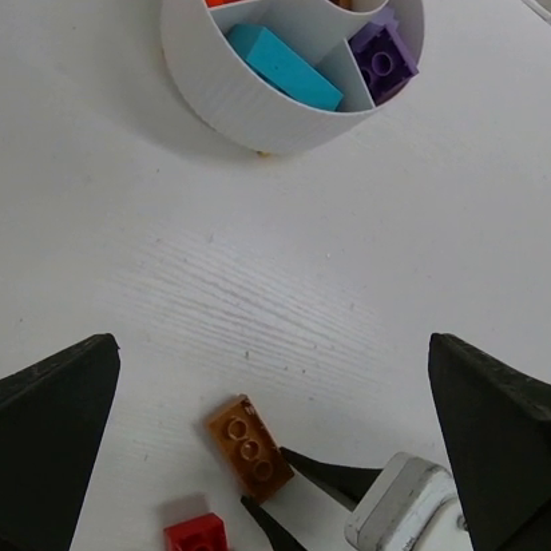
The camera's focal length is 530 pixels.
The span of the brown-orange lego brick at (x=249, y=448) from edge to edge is 30 millimeters.
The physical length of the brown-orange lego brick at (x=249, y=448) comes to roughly 65 millimeters.
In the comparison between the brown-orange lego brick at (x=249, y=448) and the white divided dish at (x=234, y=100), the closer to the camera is the white divided dish.
